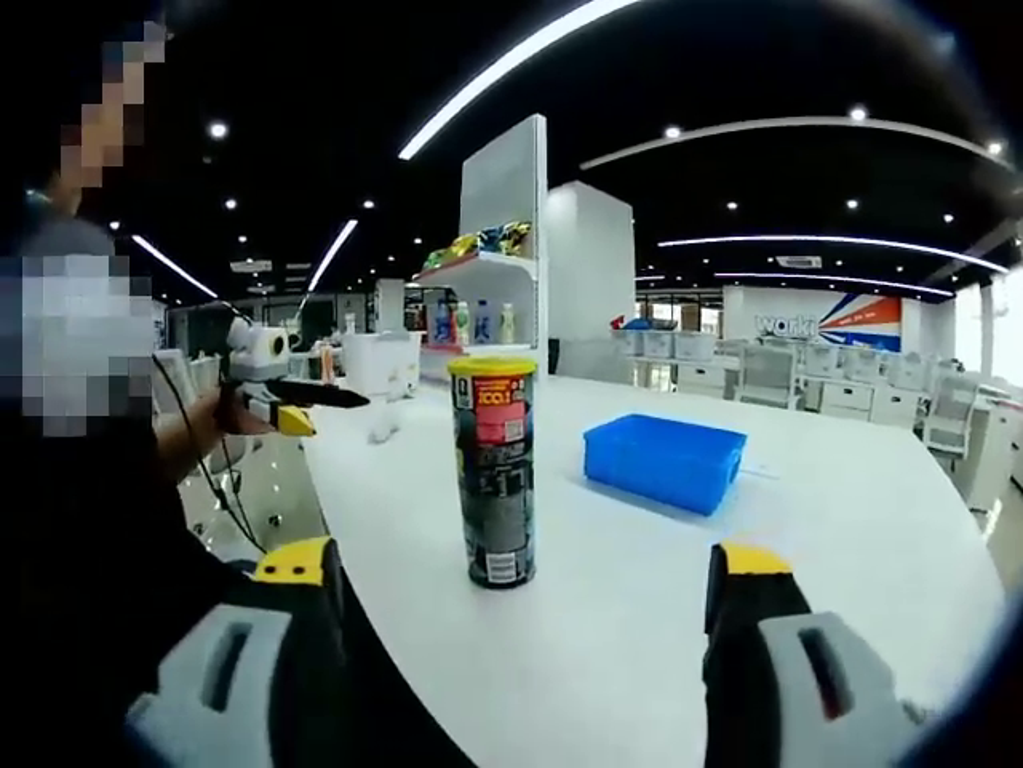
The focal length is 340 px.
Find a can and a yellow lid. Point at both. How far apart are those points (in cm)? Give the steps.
Can: at (491, 388), depth ~ 24.1 cm
Yellow lid: at (464, 367), depth ~ 24.1 cm
Difference in the image plane ~ 2.5 cm
Depth difference = 24.1 - 24.1 = 0.0 cm
Total distance = sqrt(difference in the image plane**2 + depth difference**2) = sqrt(2.5**2 + 0.0**2) = 2.5 cm
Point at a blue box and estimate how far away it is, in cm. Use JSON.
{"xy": [673, 463], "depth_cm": 40.6}
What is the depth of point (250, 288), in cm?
506.3
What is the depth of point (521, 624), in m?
0.23
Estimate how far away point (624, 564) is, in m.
0.31
